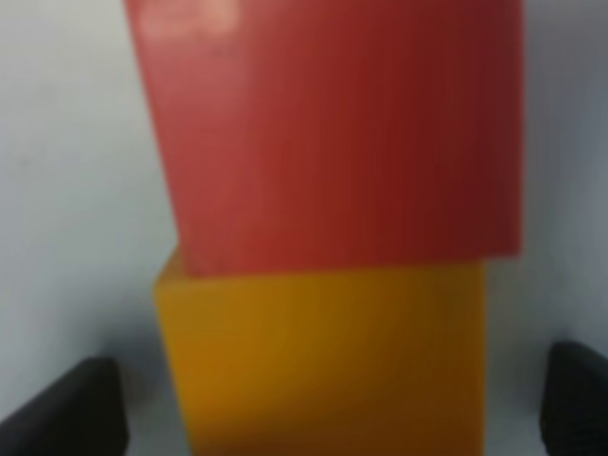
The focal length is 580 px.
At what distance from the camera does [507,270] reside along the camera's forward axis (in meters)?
0.120

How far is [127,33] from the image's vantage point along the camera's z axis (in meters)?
0.104

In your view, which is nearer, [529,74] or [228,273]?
[228,273]

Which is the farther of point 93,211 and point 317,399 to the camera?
point 93,211

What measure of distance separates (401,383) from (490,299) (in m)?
0.041

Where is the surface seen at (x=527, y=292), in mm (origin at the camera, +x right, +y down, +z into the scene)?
(46, 13, 121)

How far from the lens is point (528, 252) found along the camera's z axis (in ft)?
0.390

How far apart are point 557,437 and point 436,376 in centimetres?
4.0

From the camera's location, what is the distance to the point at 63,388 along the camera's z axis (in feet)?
0.333

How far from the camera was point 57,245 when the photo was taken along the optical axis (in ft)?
0.381

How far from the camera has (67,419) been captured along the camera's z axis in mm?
95

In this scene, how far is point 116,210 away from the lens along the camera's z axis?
4.48 inches

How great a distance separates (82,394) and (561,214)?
0.310 feet

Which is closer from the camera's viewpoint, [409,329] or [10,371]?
[409,329]

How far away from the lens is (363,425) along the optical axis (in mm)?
94

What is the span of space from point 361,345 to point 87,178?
61 mm

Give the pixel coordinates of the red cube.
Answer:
(330,131)

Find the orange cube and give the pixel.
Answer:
(321, 364)

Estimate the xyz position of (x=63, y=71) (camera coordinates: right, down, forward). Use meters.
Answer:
(-0.042, -0.028, 0.105)
